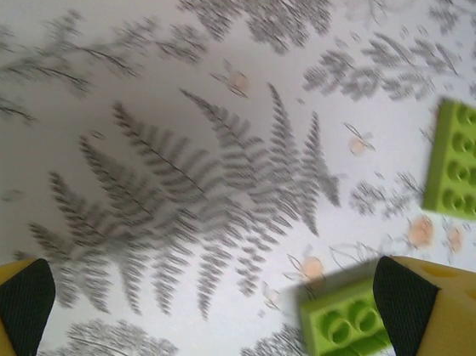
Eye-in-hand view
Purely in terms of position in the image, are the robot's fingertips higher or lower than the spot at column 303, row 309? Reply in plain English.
The robot's fingertips are higher in the image.

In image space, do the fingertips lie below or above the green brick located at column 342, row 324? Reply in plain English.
The fingertips appear above the green brick located at column 342, row 324 in the photo.

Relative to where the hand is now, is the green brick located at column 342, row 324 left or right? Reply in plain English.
The side of the gripper that the green brick located at column 342, row 324 is on is the right.

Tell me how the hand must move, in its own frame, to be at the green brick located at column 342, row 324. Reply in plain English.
In the end effector's own frame, reaching the green brick located at column 342, row 324 takes a move of 6.4 cm right, 7.3 cm down and 3.8 cm forward.

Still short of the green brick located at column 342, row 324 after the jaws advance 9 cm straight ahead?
no

